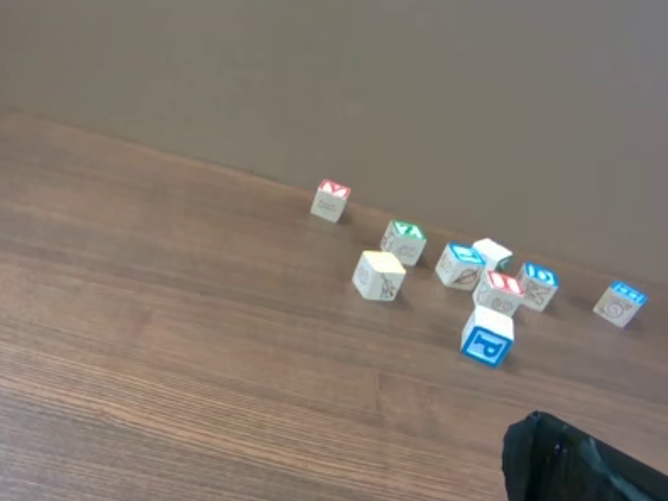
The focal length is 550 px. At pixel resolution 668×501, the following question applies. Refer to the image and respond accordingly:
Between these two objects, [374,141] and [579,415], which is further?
[374,141]

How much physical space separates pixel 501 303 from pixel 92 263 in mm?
347

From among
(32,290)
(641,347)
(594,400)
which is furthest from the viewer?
(641,347)

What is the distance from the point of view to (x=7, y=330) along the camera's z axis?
0.31 metres

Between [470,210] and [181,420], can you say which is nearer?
[181,420]

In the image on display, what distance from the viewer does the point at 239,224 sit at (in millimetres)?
516

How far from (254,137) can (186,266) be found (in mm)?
230

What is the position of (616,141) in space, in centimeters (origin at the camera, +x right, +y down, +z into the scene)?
(29.3, -11.5, 62.0)

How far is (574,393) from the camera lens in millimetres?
451

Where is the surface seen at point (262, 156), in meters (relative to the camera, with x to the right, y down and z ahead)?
(-0.082, -0.107, 0.621)

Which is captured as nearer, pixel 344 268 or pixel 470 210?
pixel 344 268

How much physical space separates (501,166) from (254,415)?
1.408 ft

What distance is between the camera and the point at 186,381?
32.6cm

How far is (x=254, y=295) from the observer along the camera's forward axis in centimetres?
42.6

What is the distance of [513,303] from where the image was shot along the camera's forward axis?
503 mm

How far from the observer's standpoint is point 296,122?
60.2 cm

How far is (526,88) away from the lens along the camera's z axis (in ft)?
1.94

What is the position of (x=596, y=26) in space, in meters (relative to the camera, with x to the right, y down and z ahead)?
(0.248, -0.216, 0.563)

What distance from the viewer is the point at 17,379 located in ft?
0.93

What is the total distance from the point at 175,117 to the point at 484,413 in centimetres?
43.2

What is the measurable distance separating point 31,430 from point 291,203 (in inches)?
14.71

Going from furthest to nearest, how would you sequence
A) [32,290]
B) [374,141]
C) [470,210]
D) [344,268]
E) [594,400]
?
[470,210]
[374,141]
[344,268]
[594,400]
[32,290]

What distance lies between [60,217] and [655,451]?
0.48 meters
